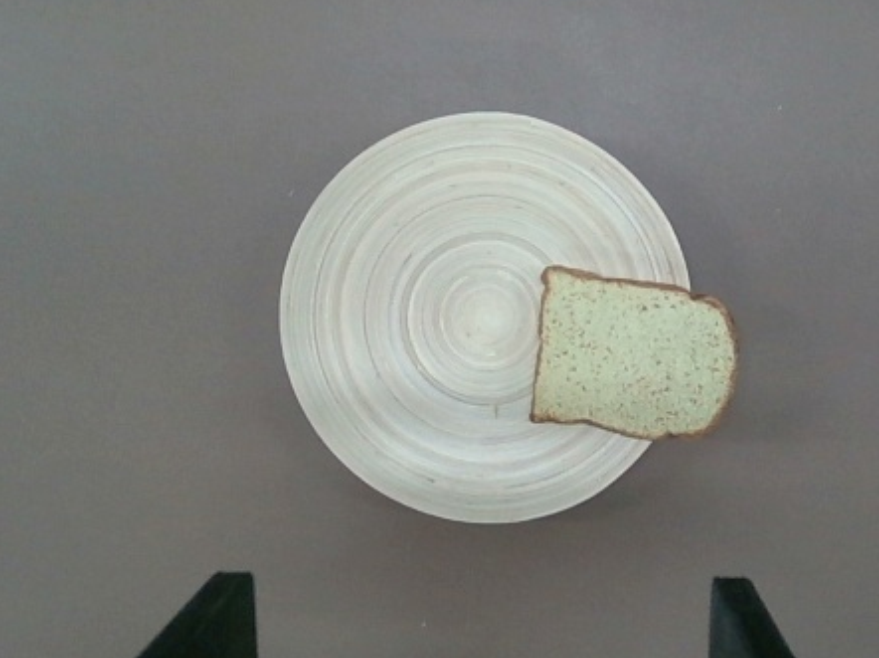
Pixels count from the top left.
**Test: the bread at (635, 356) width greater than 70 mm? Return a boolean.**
True

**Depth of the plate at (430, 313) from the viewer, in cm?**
Approx. 58.3 cm.

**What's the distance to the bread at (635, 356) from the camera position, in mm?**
Approx. 537 mm.

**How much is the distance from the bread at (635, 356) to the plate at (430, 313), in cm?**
Approx. 15.8 cm.

